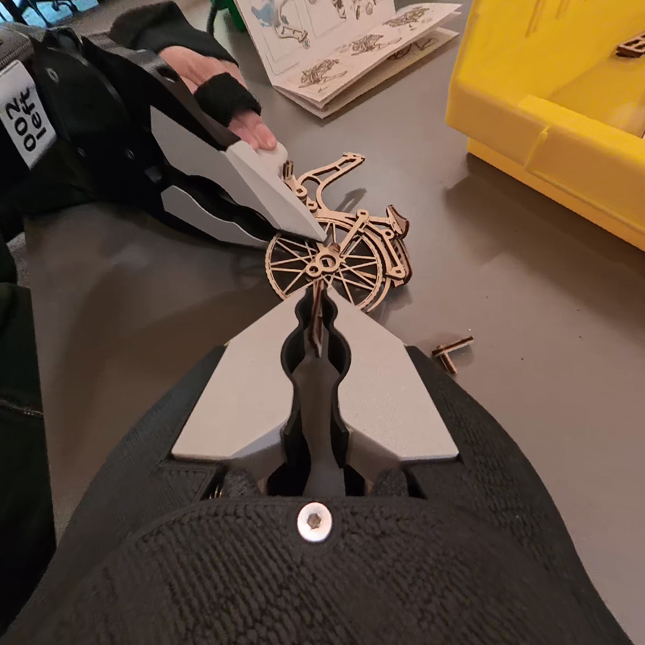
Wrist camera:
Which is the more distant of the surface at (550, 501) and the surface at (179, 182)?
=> The surface at (179, 182), it's more distant.
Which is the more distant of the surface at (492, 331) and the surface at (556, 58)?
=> The surface at (556, 58), it's more distant.
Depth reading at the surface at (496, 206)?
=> I'd say 190 millimeters.
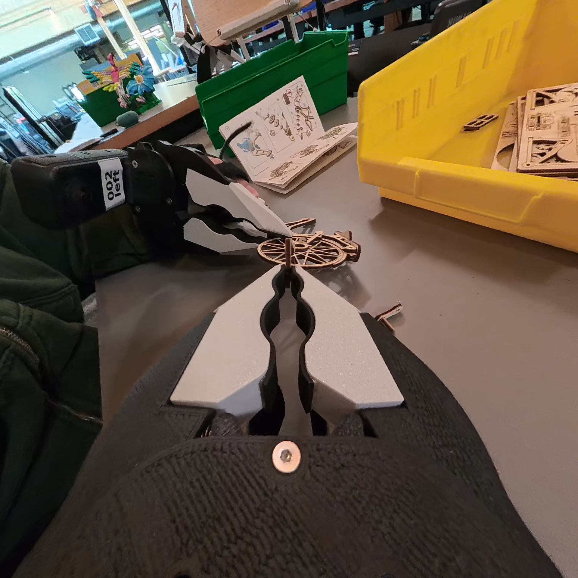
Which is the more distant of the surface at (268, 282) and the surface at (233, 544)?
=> The surface at (268, 282), it's more distant.
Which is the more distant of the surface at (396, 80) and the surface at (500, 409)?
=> The surface at (396, 80), it's more distant.
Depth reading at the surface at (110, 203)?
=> I'd say 209 millimeters.
